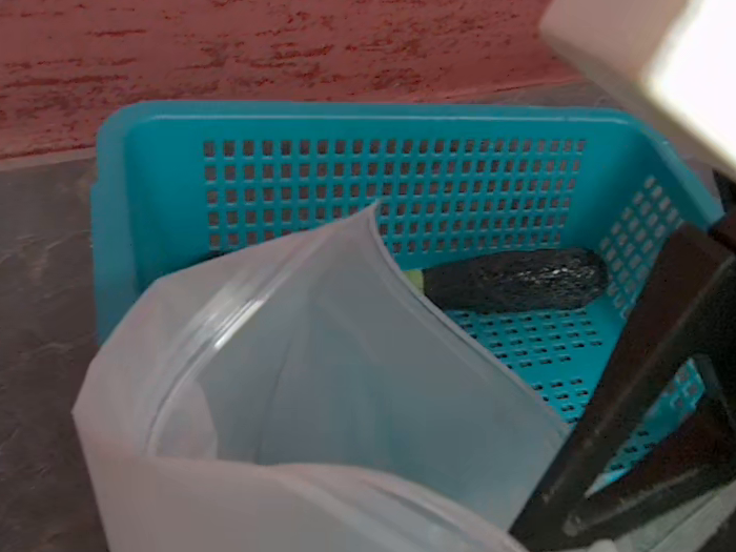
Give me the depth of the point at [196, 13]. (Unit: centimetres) 53.9 centimetres
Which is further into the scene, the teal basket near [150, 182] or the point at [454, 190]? the point at [454, 190]
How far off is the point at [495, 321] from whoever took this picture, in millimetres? 480 millimetres
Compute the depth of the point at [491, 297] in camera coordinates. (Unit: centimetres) 46.9 centimetres
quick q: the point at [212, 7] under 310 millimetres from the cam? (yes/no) no
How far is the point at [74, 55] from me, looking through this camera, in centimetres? 52.6 centimetres
